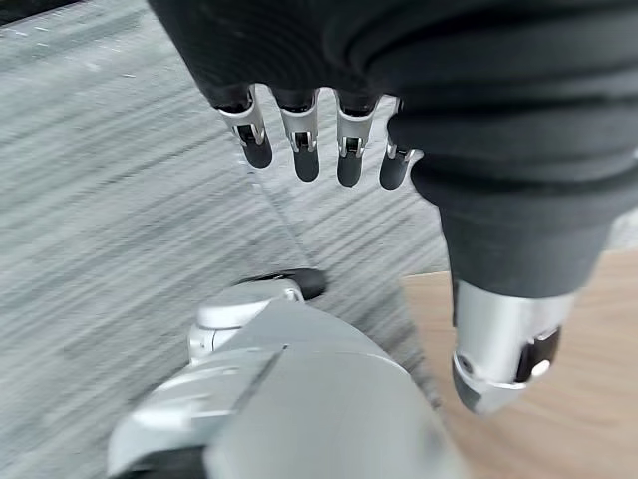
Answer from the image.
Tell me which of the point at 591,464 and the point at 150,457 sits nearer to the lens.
the point at 150,457

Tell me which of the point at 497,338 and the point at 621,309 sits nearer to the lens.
the point at 497,338

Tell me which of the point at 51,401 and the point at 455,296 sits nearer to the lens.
the point at 455,296

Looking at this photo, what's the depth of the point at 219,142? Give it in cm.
around 62.4 cm

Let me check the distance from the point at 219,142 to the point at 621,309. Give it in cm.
around 64.6 cm

